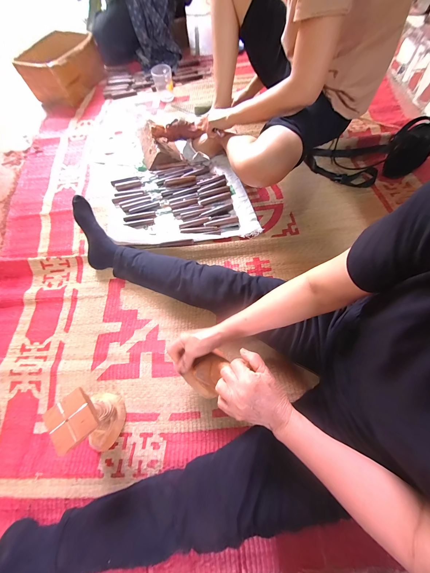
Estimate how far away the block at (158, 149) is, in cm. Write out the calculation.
Opposite edges: (150, 119), (165, 166)
Physical size: about 19.3 cm
Size in pixels = sqrt((165 - 150)^2 + (166 - 119)^2) = 49 px
Focal length: about 220 px
Depth = focal length * physical size / size in pixels = 220 * 19.3 / 49 = 86.7 cm
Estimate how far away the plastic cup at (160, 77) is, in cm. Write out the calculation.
Opposite edges: (162, 63), (162, 90)
Physical size: about 12.3 cm
Size in pixels = 90 - 63 = 27 px
Depth = focal length * physical size / size in pixels = 220 * 12.3 / 27 = 100.2 cm
